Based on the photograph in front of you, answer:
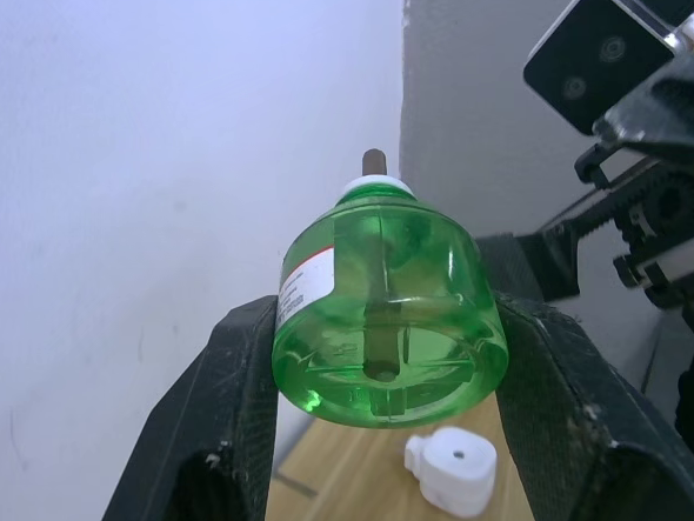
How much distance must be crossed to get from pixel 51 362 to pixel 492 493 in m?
0.344

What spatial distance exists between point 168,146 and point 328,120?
0.654 feet

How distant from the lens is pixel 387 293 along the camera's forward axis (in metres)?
0.075

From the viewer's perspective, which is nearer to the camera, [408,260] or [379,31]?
[408,260]

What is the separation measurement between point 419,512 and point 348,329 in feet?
1.143

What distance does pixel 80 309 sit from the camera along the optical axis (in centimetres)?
21.3

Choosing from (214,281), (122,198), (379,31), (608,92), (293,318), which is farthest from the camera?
(379,31)

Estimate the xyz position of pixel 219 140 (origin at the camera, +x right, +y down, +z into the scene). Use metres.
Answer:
(-0.081, -0.076, 0.293)

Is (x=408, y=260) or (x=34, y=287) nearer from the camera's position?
(x=408, y=260)

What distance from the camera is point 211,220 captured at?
29.0 centimetres

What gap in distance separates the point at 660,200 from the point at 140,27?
24.2 cm

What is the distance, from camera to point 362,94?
491 mm

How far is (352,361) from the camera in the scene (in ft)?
0.268

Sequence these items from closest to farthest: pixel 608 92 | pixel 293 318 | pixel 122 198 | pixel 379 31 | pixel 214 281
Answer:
pixel 293 318, pixel 608 92, pixel 122 198, pixel 214 281, pixel 379 31

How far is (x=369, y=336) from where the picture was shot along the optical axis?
0.078 m

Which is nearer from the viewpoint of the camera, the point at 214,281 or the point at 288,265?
the point at 288,265

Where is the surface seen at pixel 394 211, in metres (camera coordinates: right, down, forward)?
(0.009, -0.009, 0.089)

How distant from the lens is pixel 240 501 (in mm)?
61

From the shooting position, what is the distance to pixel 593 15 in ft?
0.476

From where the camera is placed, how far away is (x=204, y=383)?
0.220 ft

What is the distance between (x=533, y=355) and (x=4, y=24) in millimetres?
219

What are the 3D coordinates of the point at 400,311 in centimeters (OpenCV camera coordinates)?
(0.8, 0.8, 7.4)

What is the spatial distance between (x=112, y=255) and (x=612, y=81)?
0.223 meters
